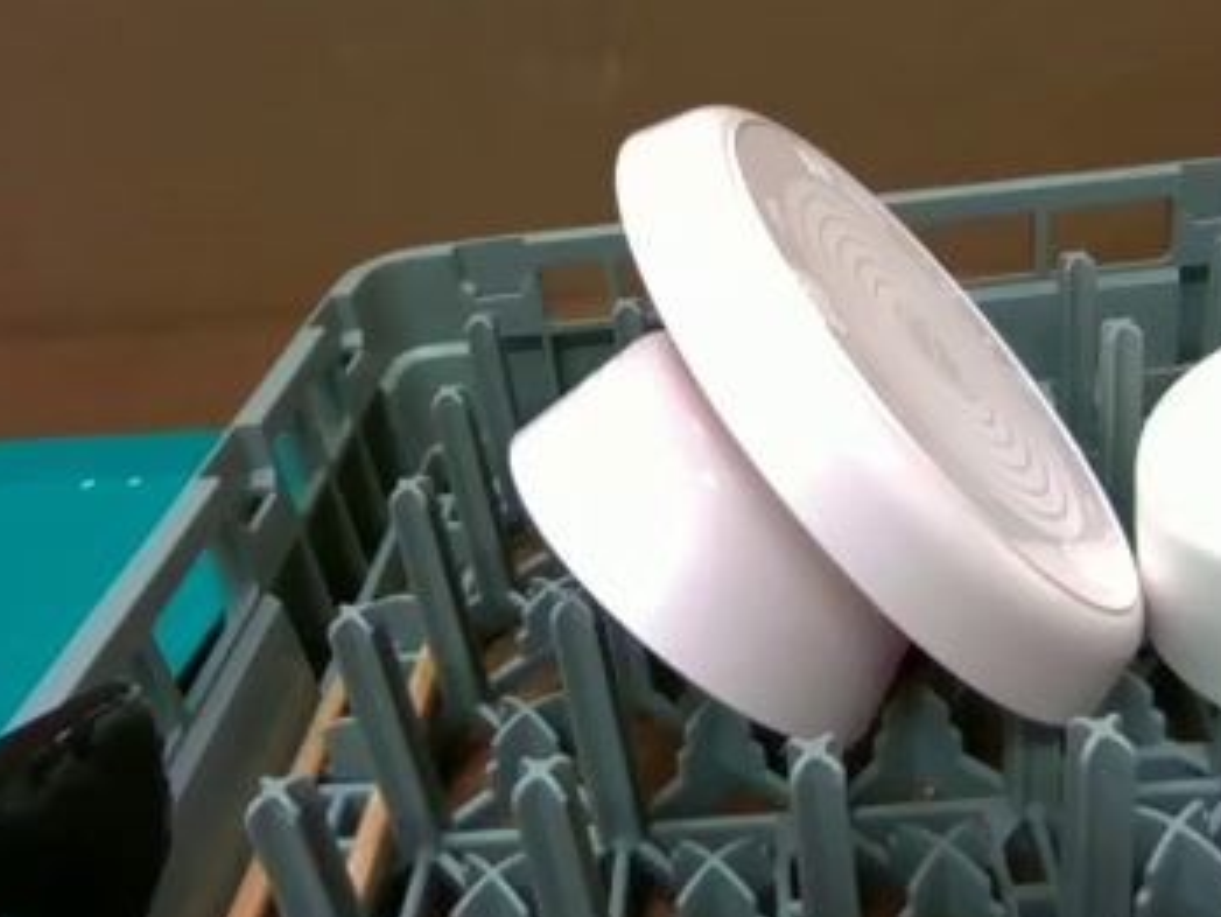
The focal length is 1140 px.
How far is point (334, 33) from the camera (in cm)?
59.8
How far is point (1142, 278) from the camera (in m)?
0.442
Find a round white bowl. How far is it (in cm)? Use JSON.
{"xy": [886, 411], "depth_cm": 22.1}
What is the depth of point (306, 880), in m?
0.223
